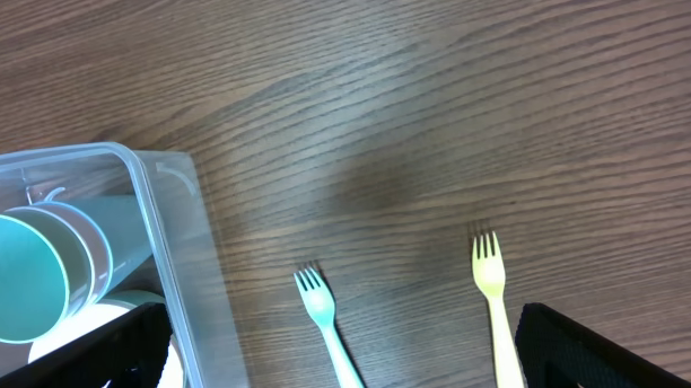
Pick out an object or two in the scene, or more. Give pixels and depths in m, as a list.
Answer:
- cup (26, 288): 0.209 m

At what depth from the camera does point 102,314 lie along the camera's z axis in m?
0.274

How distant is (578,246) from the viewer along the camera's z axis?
0.303 m

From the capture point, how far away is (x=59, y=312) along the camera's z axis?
0.207 metres

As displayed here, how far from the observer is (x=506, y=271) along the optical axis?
0.309 metres

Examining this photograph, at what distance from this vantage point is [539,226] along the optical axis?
0.989 feet

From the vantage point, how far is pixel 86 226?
222 mm

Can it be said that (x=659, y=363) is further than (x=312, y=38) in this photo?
Yes

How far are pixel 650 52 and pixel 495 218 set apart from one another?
0.166m

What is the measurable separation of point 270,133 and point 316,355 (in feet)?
0.663

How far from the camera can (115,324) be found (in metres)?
0.077

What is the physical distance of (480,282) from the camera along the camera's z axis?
306 millimetres

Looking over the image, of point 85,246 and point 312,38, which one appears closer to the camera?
point 85,246

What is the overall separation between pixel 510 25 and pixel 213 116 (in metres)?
0.244

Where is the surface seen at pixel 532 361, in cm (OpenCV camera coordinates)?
(4.5, 4.1, 9.0)

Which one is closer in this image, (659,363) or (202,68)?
(202,68)

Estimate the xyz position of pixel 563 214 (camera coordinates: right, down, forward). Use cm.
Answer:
(17.7, 1.7, 29.9)

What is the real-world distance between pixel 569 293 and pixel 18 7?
1.696ft
